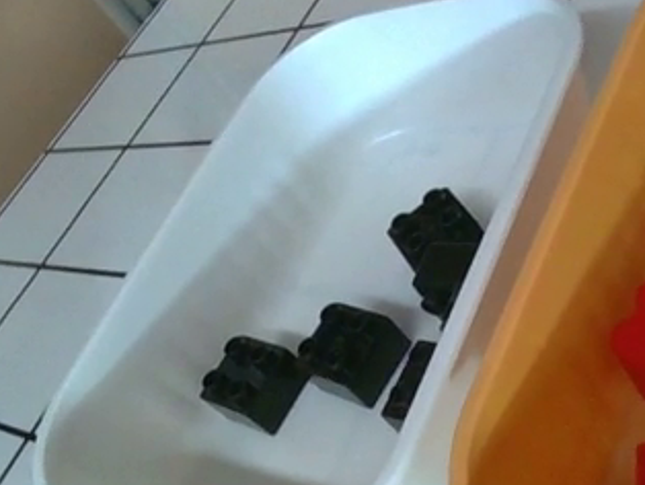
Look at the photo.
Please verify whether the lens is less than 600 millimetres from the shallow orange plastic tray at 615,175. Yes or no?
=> Yes
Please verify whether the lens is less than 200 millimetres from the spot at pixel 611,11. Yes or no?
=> No
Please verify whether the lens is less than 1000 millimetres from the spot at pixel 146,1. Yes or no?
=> Yes
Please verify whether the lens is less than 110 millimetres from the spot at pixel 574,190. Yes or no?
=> No
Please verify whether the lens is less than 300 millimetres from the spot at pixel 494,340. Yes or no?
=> Yes
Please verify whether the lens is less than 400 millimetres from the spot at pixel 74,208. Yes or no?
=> No
